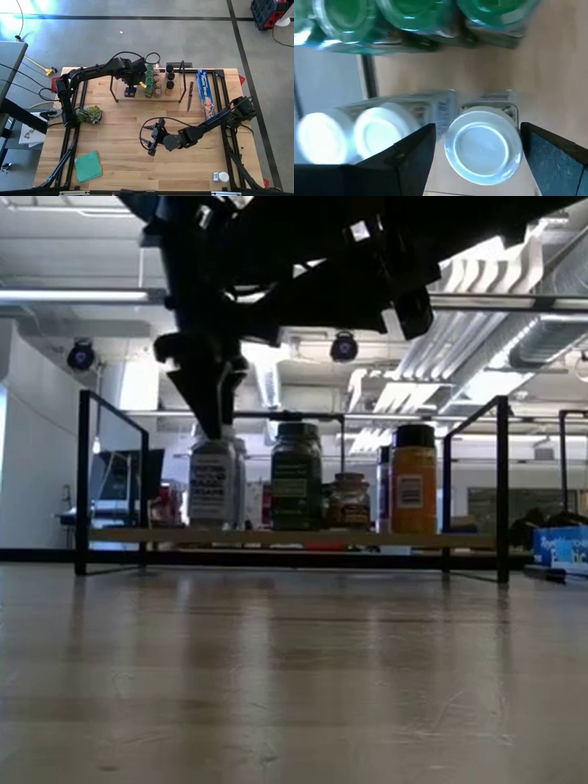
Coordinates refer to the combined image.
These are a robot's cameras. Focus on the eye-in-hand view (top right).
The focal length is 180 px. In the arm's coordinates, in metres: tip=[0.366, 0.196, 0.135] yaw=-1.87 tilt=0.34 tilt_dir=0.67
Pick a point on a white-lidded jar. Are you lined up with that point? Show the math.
White-lidded jar: at (483, 144)
Spot straight below the gripper: (479, 130)
Error right in the picture ≈ 0.005 m
Error up in the picture ≈ -0.002 m
Picture right, in the arm's axes = (cos(yaw), sin(yaw)) = (cos(-1.87), sin(-1.87)) = (-0.295, -0.956)
Picture up, in the arm's axes = (-sin(yaw), cos(yaw)) = (0.956, -0.295)
Move = error right × picture right + error up × picture up = 0.005 × (-0.295, -0.956) + (-0.002) × (0.956, -0.295) = (-0.003, -0.004) m
Goal = tip + move = (0.366, 0.196) + (-0.003, -0.004) = (0.363, 0.192) m
Distance to move = √((-0.003)² + (-0.004)²) = 0.005 m
Lined up (within 0.02 m)? 0.005 < 0.02, so yes
